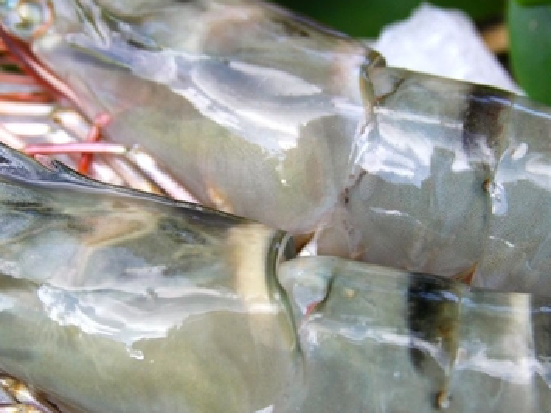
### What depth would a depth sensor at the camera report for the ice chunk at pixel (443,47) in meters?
0.292 m.

